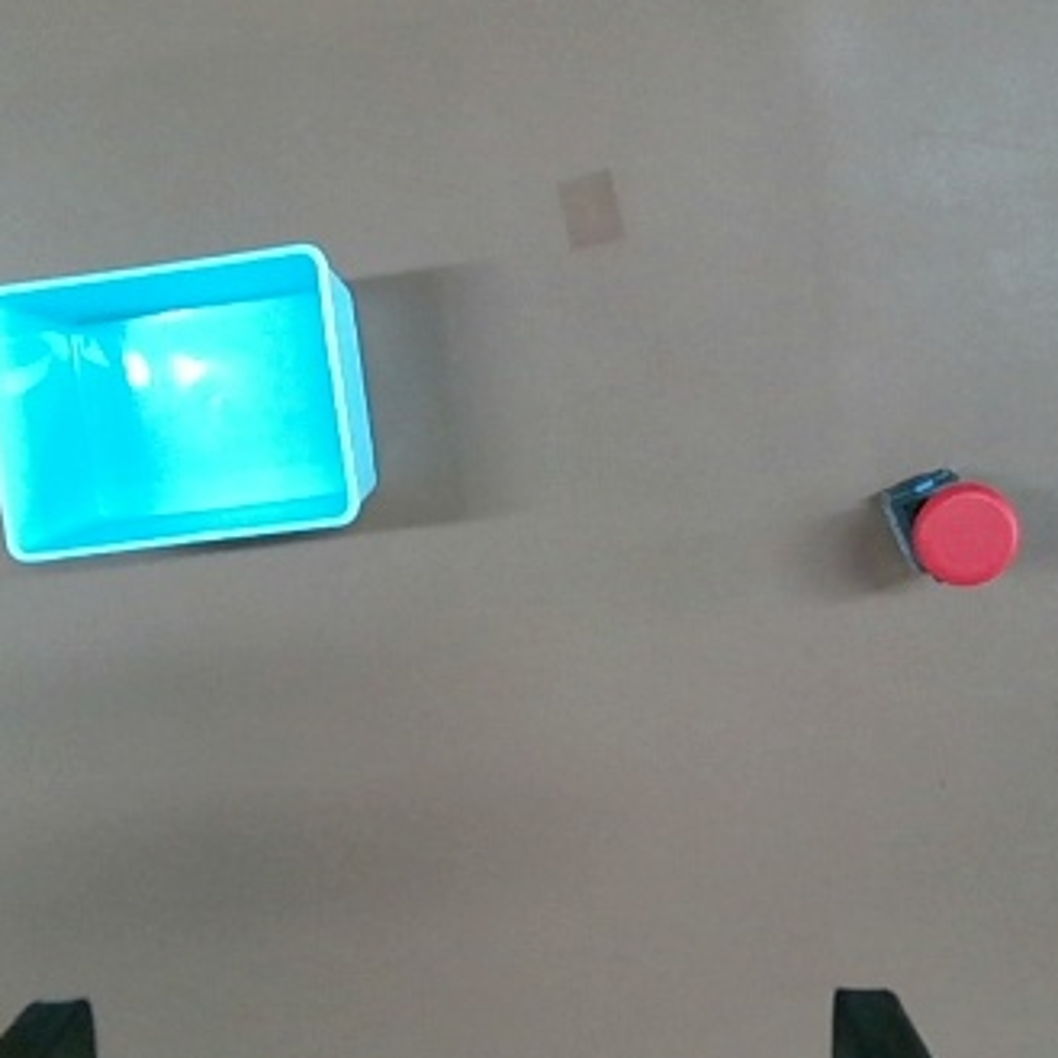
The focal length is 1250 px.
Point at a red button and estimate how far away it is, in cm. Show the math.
Location: (966, 532)
Opposite edges: (911, 533), (1017, 533)
Size in the image = 1017 − 911 = 106 px
Physical size ≈ 3.9 cm
Distance = focal length × physical size ÷ size in the image = 1250 × 3.9 ÷ 106 = 46.0 cm
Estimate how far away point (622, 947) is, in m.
0.57
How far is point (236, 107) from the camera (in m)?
0.54
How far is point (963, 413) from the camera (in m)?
0.53
